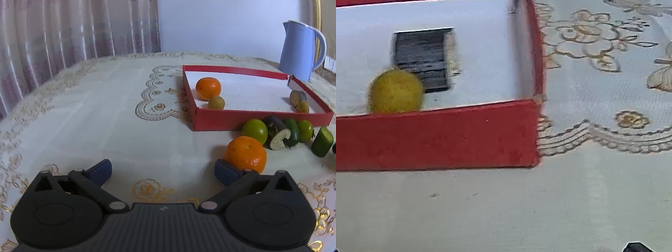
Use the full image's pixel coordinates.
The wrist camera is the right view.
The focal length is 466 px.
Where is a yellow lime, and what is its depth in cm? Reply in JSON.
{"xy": [396, 92], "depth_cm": 22.7}
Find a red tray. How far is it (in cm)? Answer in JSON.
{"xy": [362, 148], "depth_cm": 20.1}
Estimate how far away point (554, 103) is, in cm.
25.4
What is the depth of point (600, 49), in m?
0.306
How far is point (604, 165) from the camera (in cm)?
20.8
